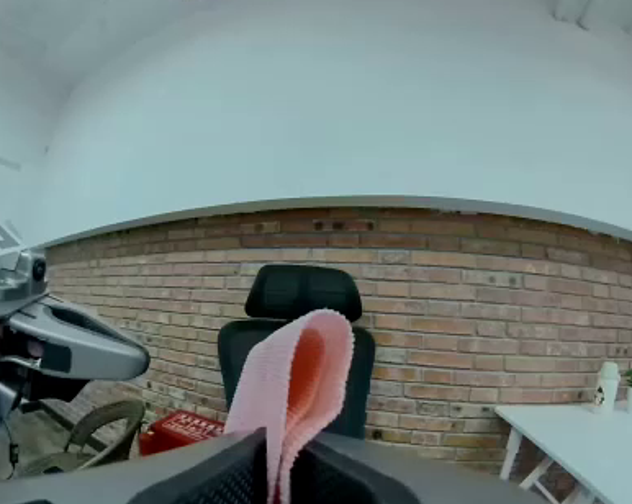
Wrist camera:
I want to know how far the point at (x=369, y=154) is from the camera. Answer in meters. About 0.867 m
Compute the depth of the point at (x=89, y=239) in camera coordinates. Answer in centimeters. About 127.9 cm
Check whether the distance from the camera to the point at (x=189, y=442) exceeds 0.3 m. Yes
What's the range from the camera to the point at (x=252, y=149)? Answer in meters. About 0.941 m
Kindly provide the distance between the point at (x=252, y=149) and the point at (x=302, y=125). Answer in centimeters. About 20.8 cm
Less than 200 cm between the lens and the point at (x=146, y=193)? Yes
